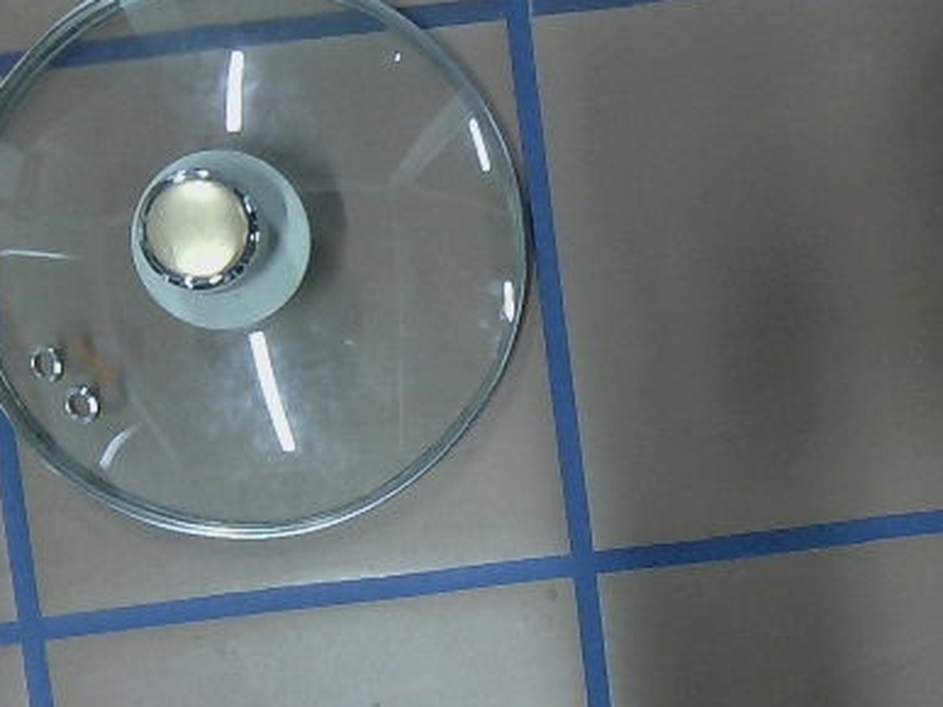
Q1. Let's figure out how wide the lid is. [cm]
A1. Measured across, the lid comes to 24.1 cm.

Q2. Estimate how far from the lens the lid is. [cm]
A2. In camera coordinates, the lid has a depth of 47.9 cm.

